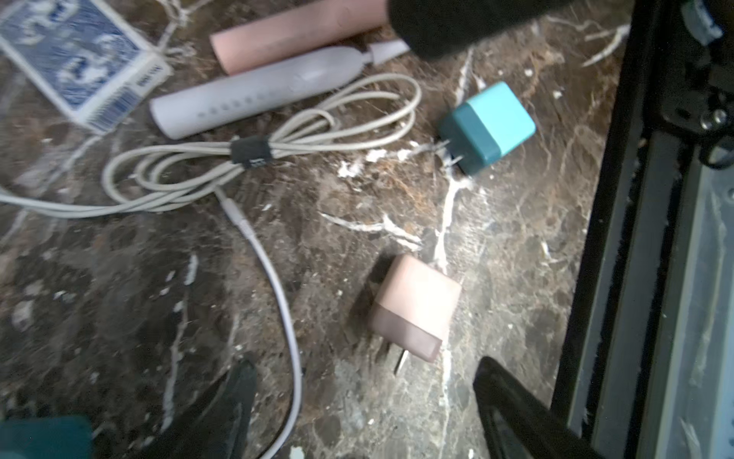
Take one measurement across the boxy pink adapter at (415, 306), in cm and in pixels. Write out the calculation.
Real size ≈ 4.5 cm
Edge pixels: (396, 344), (435, 269)
Size in pixels = √((435 − 396)² + (344 − 269)²) = 85 px
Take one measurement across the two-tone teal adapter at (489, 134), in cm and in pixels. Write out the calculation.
Real size ≈ 4.0 cm
Edge pixels: (466, 100), (503, 155)
Size in pixels = √((503 − 466)² + (155 − 100)²) = 66 px
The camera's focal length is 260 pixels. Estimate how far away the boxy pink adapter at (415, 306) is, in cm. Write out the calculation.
Depth = focal length × real size ÷ size in pixels = 260 × 4.5 ÷ 85 = 13.8 cm
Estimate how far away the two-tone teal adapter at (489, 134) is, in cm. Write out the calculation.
Depth = focal length × real size ÷ size in pixels = 260 × 4.0 ÷ 66 = 15.8 cm
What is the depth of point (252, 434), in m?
0.155
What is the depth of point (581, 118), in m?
0.195
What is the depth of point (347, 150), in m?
0.183
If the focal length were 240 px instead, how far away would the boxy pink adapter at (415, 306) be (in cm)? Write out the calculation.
Depth = focal length × real size ÷ size in pixels = 240 × 4.5 ÷ 85 = 12.7 cm
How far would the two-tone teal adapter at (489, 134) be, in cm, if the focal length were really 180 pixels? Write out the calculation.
Depth = focal length × real size ÷ size in pixels = 180 × 4.0 ÷ 66 = 10.9 cm
